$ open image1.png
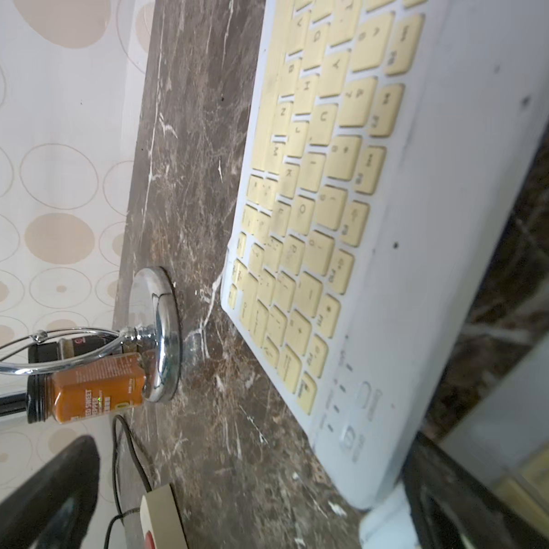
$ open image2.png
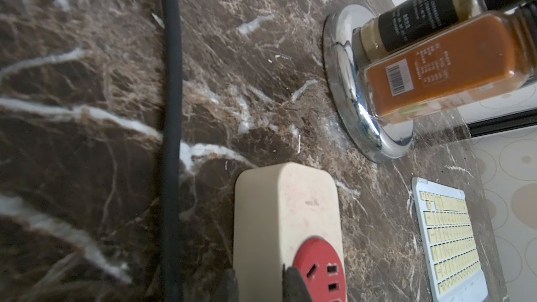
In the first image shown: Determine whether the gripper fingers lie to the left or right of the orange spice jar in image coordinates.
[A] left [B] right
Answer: B
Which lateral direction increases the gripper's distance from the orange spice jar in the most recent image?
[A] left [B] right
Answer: A
